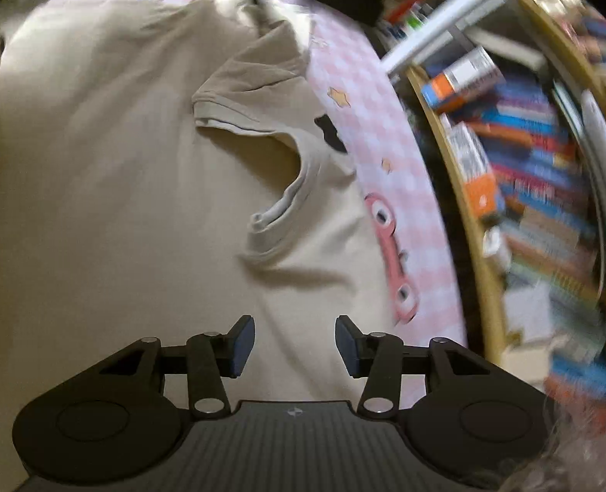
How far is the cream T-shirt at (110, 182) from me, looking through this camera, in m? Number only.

0.137

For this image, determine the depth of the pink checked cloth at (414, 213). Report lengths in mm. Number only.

305

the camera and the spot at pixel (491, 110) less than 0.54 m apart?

Yes

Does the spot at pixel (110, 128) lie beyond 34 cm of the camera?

No

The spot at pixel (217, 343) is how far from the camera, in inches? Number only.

3.5

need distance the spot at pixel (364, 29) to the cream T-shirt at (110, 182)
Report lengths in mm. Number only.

574

